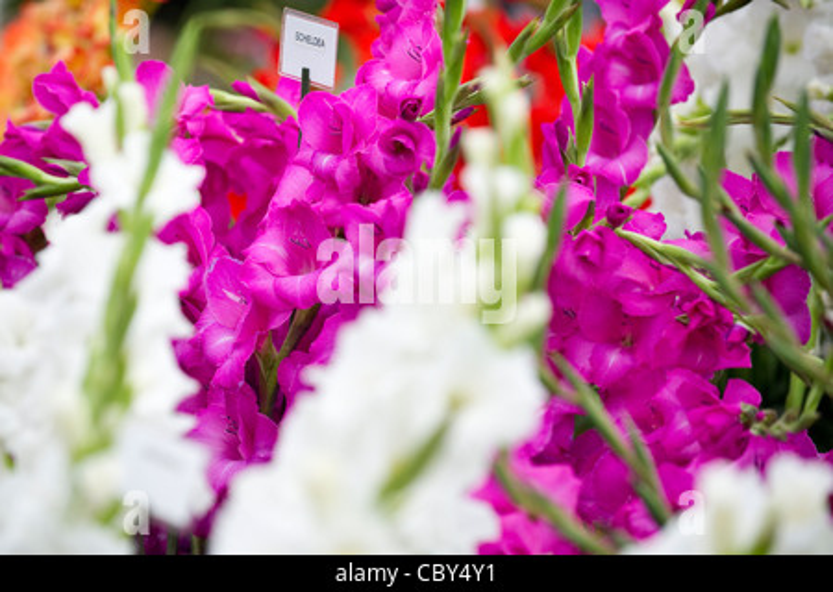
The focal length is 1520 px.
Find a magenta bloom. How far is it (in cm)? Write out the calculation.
Pixel: (287, 259)
Edge pixels: (278, 313), (298, 202)
Size in pixels = sqrt((298 - 278)^2 + (313 - 202)^2) = 113 px
Physical size ≈ 9.4 cm
Depth = focal length * physical size / size in pixels = 1520 * 9.4 / 113 = 126.4 cm
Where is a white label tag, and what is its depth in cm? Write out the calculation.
Pixel: (310, 49)
Edge pixels: (289, 8), (328, 89)
Size in pixels = sqrt((328 - 289)^2 + (89 - 8)^2) = 90 px
Physical size ≈ 8.5 cm
Depth = focal length * physical size / size in pixels = 1520 * 8.5 / 90 = 143.6 cm
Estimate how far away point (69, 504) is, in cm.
80.0
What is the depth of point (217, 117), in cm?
148.6
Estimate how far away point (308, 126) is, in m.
1.311
